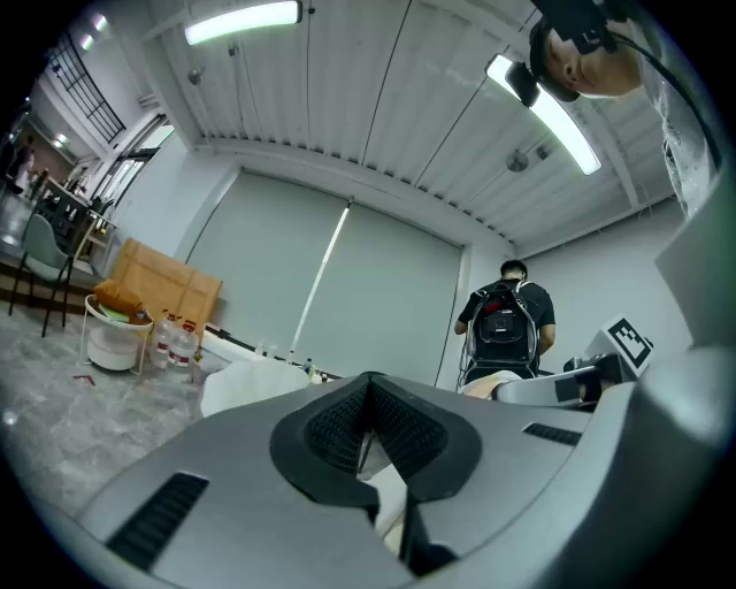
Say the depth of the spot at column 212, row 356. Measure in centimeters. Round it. 138 centimeters
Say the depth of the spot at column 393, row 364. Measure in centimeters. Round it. 202 centimeters
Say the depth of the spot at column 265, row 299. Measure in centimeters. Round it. 183 centimeters
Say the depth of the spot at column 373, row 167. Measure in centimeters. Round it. 208 centimeters
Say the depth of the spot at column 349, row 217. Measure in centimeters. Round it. 225 centimeters
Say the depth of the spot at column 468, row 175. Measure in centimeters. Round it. 172 centimeters
